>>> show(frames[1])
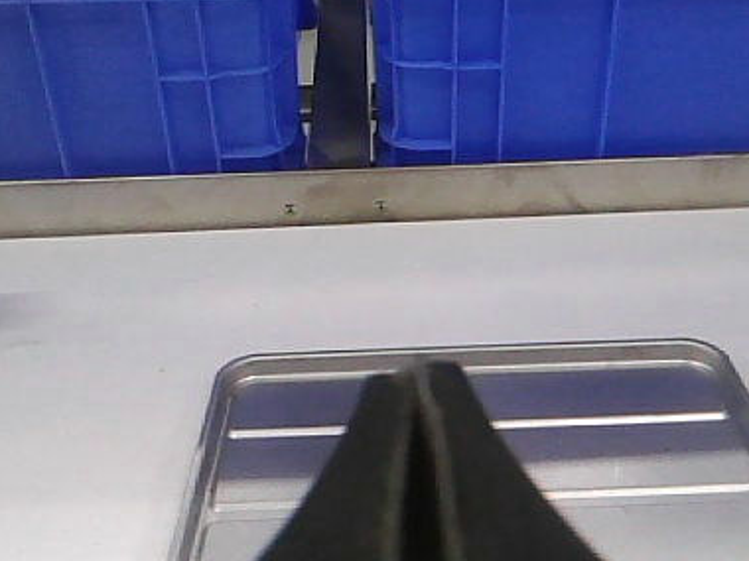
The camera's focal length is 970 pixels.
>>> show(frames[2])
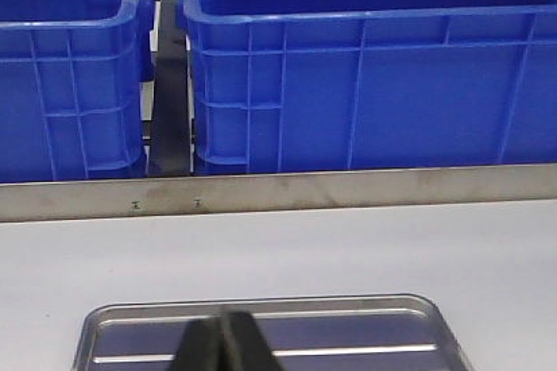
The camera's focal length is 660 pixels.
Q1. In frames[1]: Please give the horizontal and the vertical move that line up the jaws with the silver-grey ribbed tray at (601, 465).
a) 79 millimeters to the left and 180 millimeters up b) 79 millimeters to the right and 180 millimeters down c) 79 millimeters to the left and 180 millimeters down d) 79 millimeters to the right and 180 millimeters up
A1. b) 79 millimeters to the right and 180 millimeters down

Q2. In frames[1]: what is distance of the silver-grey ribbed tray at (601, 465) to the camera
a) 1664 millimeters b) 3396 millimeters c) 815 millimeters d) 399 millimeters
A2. d) 399 millimeters

